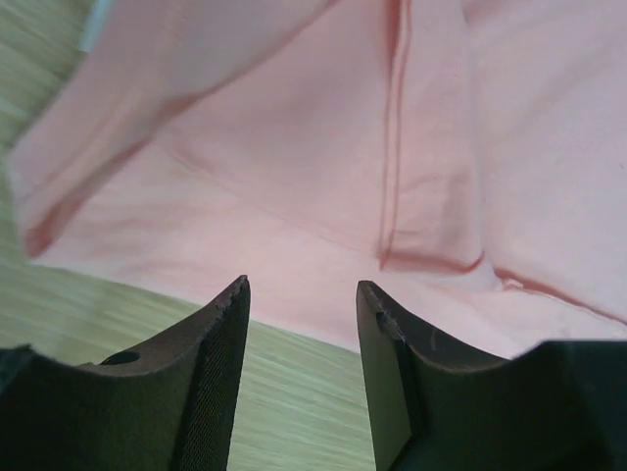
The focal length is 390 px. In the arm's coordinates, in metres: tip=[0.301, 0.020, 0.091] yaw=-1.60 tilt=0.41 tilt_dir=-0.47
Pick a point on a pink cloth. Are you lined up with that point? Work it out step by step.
Pink cloth: pixel (423, 147)
Where the gripper would land: (280, 203)
Error right in the image ≈ 0.081 m
Error up in the image ≈ 0.029 m
Image right, in the arm's axes = (cos(yaw), sin(yaw)) = (cos(-1.60), sin(-1.60)) = (-0.029, -1.000)
Image up, in the arm's axes = (-sin(yaw), cos(yaw)) = (1.000, -0.029)
Move = error right * image right + error up * image up = 0.081 * (-0.029, -1.000) + 0.029 * (1.000, -0.029) = (0.027, -0.082) m
Target = tip + move = (0.301, 0.020) + (0.027, -0.082) = (0.328, -0.062) m
Length of the move = sqrt(0.027^2 + (-0.082)^2) = 0.086 m
Lined up (within 0.02 m)? 0.086 >= 0.02, so no
